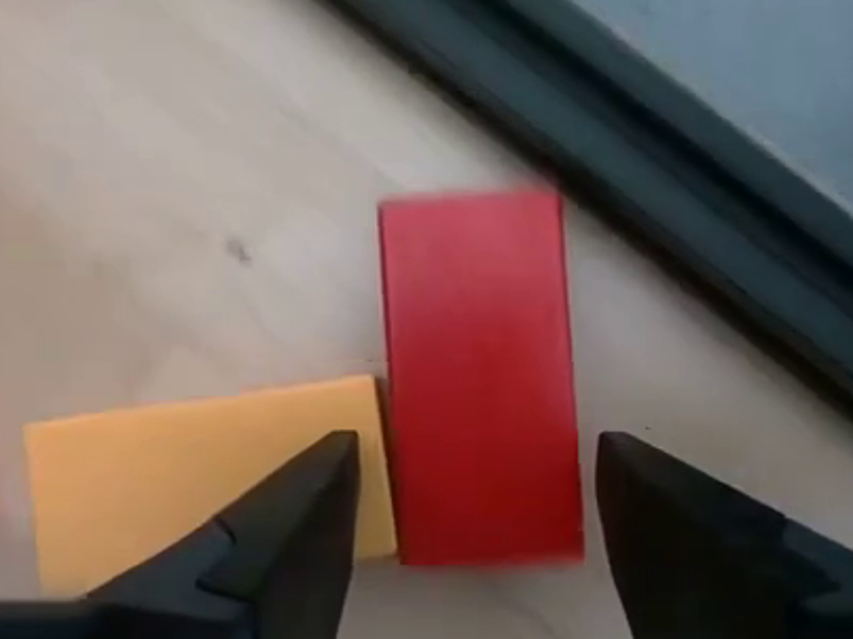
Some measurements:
how long the red block at x=473, y=248 in real life
(A) 32 mm
(B) 53 mm
B
Estimate the red block at x=473, y=248's real width, not how big it looks in the image.
(A) 62 mm
(B) 26 mm
(C) 40 mm
B
